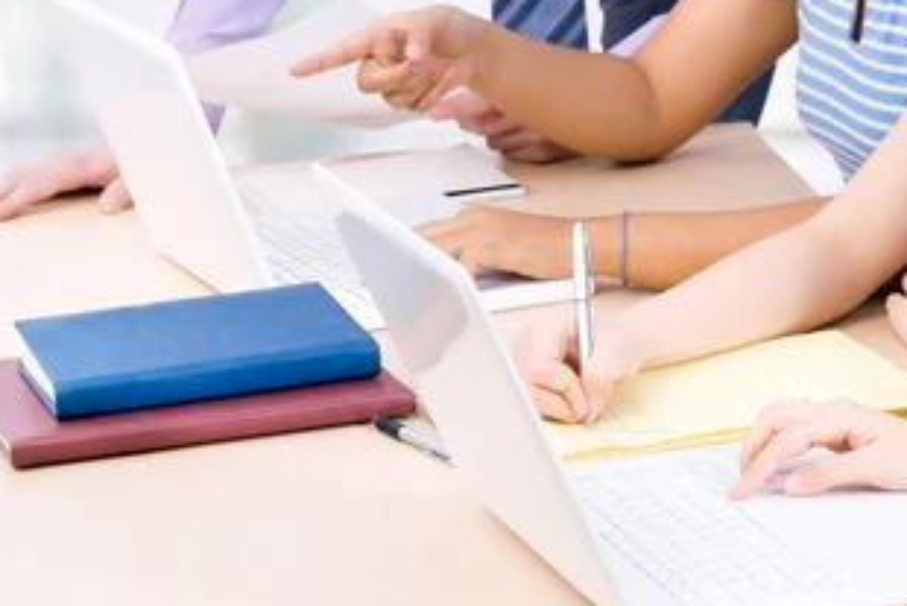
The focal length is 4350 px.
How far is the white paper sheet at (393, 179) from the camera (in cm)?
333.5
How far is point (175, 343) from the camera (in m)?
2.717
